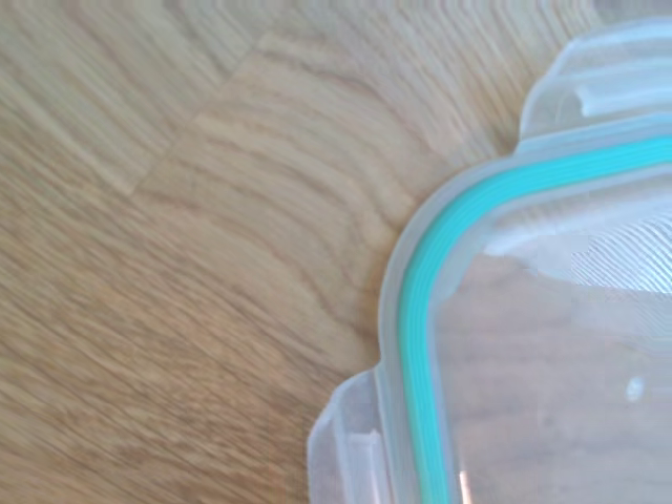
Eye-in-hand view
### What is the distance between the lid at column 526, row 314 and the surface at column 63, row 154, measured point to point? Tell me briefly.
4.4 inches

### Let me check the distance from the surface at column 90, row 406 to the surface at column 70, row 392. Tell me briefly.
My estimate is 0.2 inches.

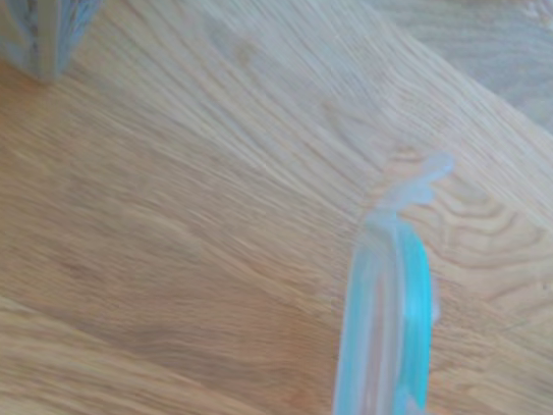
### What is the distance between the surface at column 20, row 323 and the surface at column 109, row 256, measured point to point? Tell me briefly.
1.8 inches

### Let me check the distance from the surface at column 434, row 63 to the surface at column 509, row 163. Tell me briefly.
My estimate is 2.7 inches.

